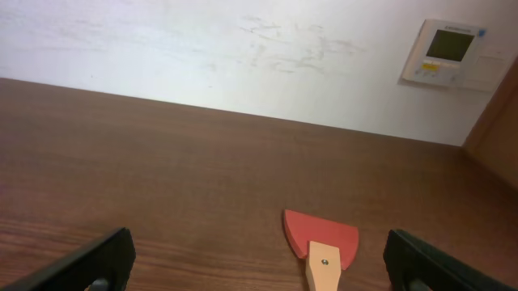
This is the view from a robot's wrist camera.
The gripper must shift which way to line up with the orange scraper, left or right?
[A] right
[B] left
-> [A] right
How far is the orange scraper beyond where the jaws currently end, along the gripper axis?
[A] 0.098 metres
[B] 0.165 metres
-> [B] 0.165 metres
